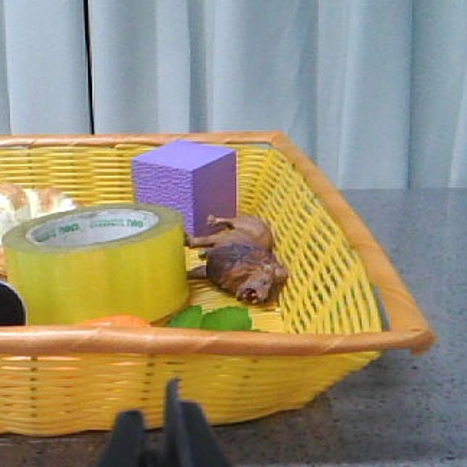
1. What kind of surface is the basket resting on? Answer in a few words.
A grey speckled surface
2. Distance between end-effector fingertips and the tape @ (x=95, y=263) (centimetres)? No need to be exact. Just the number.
27
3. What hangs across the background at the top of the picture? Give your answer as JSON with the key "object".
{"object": "curtain"}
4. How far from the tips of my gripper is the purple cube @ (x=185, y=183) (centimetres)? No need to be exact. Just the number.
42
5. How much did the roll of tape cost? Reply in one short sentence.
The photo can't tell us what the tape cost.
